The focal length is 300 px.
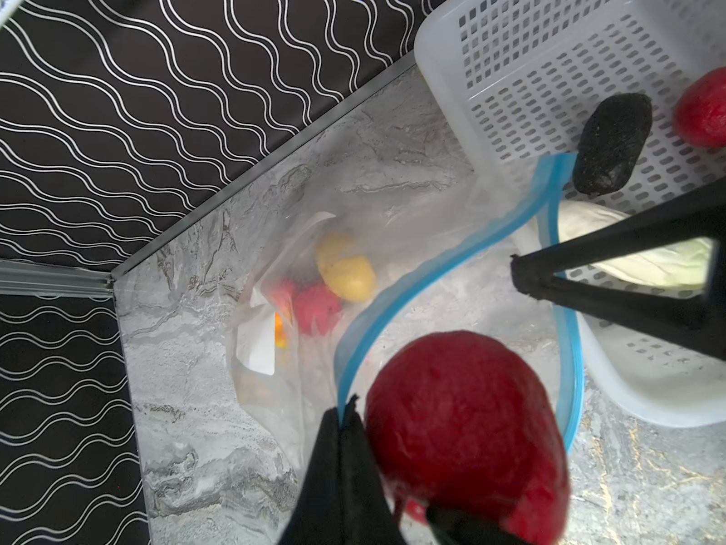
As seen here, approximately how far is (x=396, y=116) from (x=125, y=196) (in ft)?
1.344

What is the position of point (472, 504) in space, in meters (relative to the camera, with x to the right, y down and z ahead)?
(0.025, 0.051, 0.076)

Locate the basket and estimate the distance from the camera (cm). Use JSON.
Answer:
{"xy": [530, 71], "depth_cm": 33.8}

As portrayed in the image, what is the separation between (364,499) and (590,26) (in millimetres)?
455

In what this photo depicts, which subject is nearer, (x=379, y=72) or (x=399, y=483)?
(x=399, y=483)

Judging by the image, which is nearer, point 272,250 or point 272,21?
point 272,21

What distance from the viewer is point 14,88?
269mm

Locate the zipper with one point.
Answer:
[412, 282]

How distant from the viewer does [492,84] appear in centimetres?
34.8

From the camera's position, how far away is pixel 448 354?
0.091 metres

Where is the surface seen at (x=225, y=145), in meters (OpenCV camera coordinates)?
(-0.203, -0.175, 0.429)

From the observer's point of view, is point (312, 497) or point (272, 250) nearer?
point (312, 497)

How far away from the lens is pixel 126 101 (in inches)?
12.70

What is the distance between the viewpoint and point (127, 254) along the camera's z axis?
536 millimetres

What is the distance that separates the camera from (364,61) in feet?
1.335

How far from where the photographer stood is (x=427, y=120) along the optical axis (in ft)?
1.233

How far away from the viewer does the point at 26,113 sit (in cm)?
29.0

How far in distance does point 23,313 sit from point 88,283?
9.3 cm

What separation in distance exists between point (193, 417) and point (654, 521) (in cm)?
50.5
